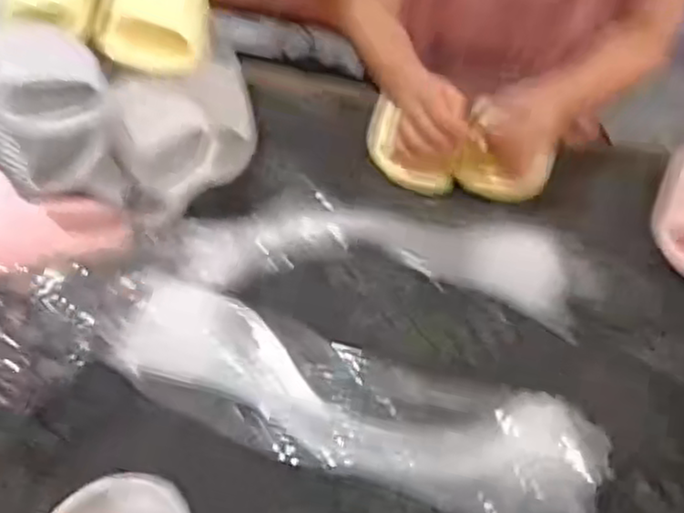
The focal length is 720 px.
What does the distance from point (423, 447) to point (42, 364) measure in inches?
12.48

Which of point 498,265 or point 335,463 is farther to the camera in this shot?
point 498,265

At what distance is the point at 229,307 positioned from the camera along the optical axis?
2.191 ft

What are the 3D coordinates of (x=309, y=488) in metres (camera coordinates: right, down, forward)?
(-0.026, 0.186, 0.575)

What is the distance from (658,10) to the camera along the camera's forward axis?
3.199 ft

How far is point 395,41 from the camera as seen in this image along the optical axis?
0.996 meters

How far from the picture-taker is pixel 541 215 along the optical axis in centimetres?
90.2

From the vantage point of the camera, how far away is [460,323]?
0.742 m

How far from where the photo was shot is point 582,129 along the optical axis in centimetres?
107.0

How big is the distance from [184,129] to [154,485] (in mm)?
409

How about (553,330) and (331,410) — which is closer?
(331,410)

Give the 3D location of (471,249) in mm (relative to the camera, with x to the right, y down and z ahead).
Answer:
(141, -8, 799)

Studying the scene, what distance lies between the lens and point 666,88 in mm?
2326

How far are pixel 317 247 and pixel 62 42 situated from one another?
32.0 cm

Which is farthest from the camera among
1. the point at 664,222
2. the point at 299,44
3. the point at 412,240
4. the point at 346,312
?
the point at 299,44

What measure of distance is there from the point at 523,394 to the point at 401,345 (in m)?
0.128

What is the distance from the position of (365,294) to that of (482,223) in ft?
0.583

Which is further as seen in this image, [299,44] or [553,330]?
[299,44]

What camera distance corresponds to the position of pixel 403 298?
757mm

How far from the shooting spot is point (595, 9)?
39.22 inches

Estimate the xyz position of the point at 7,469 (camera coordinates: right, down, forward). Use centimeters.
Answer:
(-25.9, 16.5, 54.4)

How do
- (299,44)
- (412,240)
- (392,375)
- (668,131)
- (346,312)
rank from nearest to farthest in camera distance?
(392,375), (346,312), (412,240), (299,44), (668,131)

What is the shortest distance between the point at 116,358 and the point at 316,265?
232 millimetres
